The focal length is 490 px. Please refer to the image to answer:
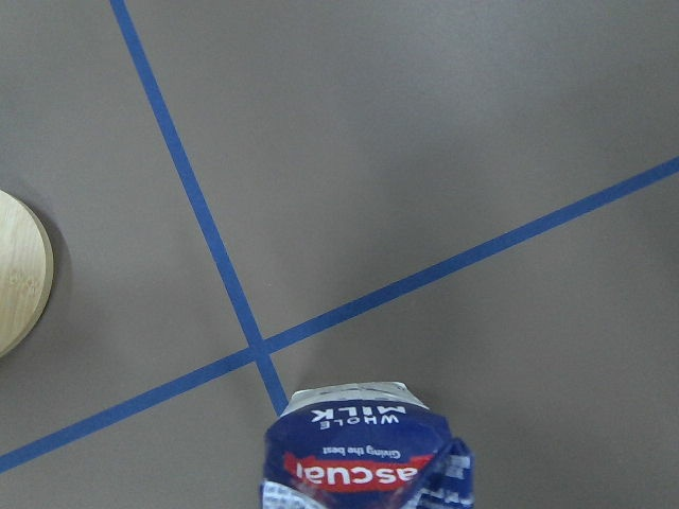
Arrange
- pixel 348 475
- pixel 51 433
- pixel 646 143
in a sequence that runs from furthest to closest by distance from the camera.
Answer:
pixel 646 143
pixel 51 433
pixel 348 475

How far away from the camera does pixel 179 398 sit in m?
0.320

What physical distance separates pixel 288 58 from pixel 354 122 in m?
0.070

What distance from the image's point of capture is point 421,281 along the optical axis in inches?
13.16

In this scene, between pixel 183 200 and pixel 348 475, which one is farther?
pixel 183 200

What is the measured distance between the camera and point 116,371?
32.3 centimetres

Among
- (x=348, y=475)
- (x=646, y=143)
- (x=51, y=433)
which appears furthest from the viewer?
(x=646, y=143)

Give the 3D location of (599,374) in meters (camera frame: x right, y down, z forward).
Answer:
(0.171, 0.077, 0.324)

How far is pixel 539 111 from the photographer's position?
1.170 feet

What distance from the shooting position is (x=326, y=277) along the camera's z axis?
0.334 meters

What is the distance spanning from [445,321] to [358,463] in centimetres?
18.1

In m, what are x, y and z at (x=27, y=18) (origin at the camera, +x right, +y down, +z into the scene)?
(-0.235, -0.179, 0.367)

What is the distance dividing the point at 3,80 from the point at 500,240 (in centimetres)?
37.5

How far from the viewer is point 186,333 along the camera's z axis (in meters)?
0.327

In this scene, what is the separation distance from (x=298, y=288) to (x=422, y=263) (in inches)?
3.39

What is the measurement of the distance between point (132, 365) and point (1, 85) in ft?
0.748

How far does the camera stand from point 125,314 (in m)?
0.329

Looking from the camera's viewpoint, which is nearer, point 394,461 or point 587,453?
point 394,461

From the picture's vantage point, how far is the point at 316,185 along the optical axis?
346 millimetres

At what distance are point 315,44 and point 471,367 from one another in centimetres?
25.6

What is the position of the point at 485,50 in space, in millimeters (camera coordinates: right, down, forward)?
(108, -153, 365)

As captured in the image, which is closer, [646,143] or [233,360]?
[233,360]

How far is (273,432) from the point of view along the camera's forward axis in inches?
7.40
